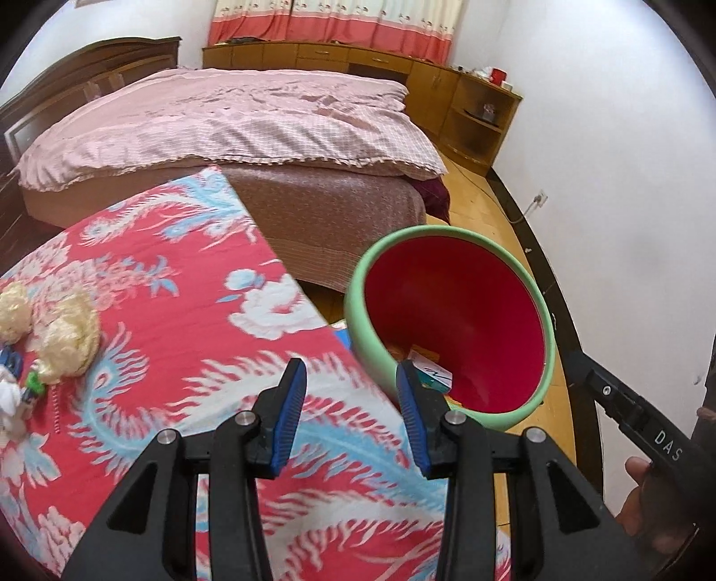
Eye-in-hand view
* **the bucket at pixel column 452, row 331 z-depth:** 43.0 centimeters
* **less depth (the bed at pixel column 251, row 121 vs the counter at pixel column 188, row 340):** the counter
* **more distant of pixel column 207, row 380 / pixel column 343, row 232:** pixel column 343, row 232
